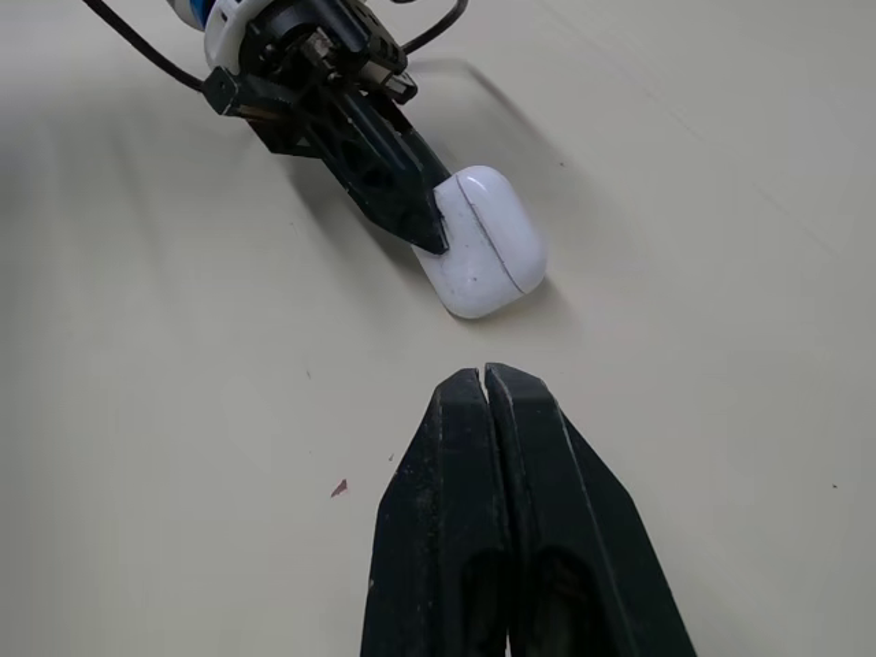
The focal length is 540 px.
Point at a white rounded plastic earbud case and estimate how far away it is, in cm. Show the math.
Pixel: (494, 263)
Edge pixels: (443, 184), (510, 302)
Span in pixels = √((510 - 443)² + (302 - 184)²) = 136 px
Physical span ≈ 5.1 cm
Depth = focal length · physical span / span in pixels = 540 · 5.1 / 136 = 20.2 cm
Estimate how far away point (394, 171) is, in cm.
19.3
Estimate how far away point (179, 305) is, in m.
0.216
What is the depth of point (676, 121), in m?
0.289
